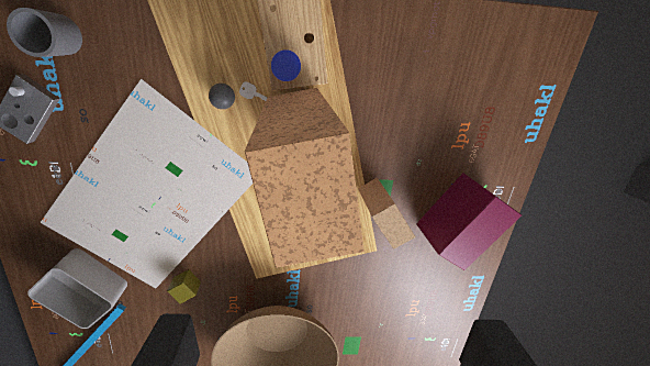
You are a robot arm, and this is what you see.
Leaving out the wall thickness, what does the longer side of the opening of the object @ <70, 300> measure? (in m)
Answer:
0.10 m
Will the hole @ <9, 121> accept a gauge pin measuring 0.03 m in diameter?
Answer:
No
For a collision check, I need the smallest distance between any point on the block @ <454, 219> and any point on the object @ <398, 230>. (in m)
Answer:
0.05 m
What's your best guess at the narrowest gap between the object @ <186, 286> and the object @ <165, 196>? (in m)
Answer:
0.01 m
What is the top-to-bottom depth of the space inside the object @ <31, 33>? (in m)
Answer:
0.05 m
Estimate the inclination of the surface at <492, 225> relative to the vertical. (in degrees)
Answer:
90°
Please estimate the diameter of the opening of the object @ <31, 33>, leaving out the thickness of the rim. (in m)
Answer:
0.04 m
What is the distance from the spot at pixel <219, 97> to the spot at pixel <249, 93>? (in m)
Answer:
0.05 m
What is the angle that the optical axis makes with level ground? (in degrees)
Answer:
65°
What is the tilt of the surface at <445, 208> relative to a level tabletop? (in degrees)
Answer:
90°
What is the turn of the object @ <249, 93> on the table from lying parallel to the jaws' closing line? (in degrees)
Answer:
26°
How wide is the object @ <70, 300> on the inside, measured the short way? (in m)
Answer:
0.08 m
